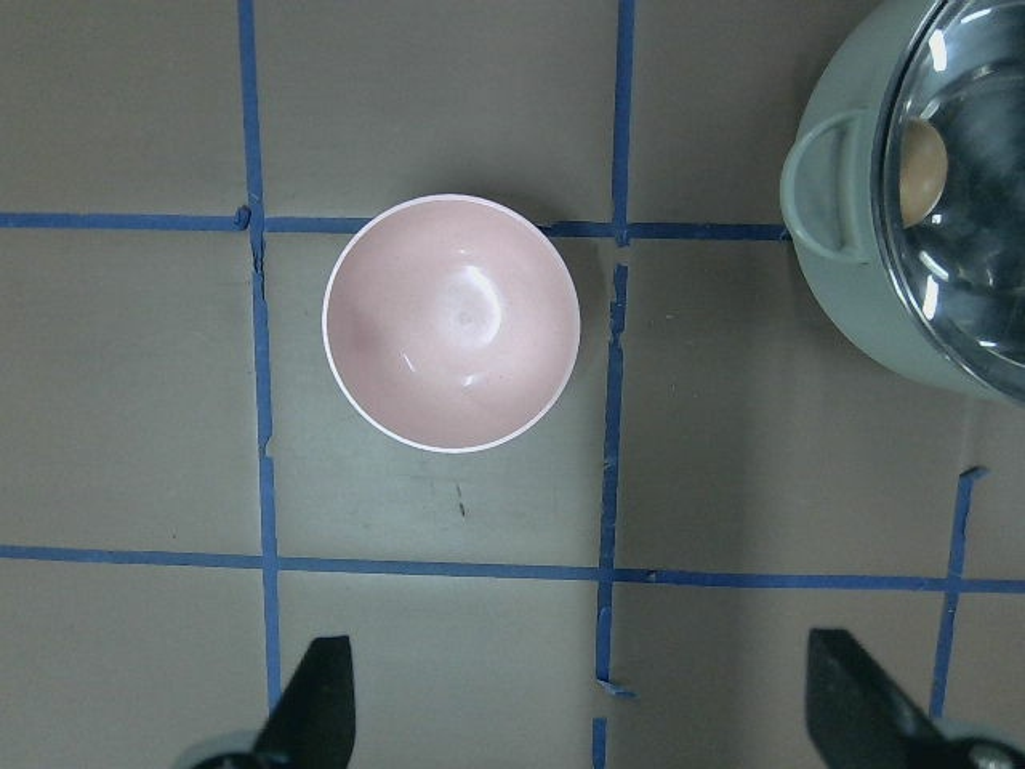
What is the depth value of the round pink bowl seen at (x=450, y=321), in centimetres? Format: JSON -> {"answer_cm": 48.8}
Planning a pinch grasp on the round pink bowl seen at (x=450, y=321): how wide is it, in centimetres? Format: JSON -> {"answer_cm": 14.8}
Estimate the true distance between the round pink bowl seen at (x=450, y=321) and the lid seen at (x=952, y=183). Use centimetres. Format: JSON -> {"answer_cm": 30.9}
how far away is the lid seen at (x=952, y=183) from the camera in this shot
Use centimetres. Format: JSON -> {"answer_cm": 42.5}
